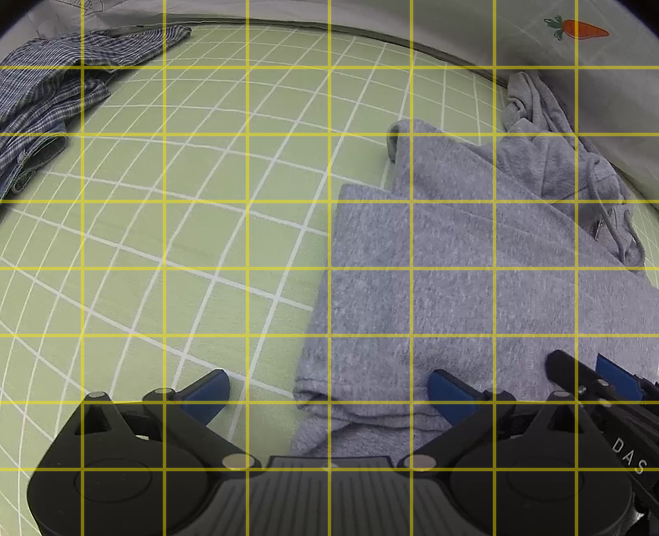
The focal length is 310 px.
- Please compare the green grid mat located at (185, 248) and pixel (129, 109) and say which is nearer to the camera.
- The green grid mat located at (185, 248) sits closer.
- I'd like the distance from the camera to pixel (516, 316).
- The depth is 15.3 cm.
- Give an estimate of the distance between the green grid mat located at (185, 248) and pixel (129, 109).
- Roughly 19.3 cm in a straight line.
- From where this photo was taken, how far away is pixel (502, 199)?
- It's 18.5 cm away.
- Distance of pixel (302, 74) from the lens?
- Looks like 23.8 cm.
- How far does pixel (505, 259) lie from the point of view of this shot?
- Its depth is about 16.6 cm.
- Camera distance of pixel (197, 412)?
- 10.2 cm from the camera.
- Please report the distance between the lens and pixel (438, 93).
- Depth: 25.2 cm.
